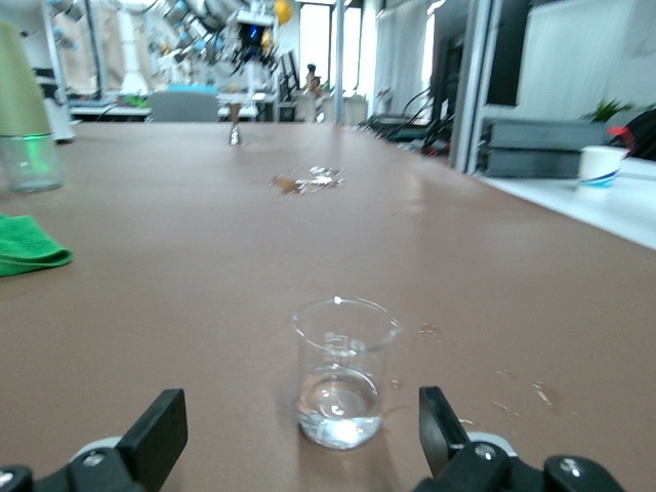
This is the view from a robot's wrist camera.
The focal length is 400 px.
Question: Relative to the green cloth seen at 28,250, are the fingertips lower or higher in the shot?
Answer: lower

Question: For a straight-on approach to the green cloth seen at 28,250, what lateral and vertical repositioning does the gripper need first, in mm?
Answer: 277 mm left, then 32 mm up

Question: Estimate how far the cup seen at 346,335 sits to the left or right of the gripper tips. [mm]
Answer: 24 mm right

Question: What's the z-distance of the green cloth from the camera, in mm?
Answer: 376 mm

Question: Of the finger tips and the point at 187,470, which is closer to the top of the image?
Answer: the finger tips

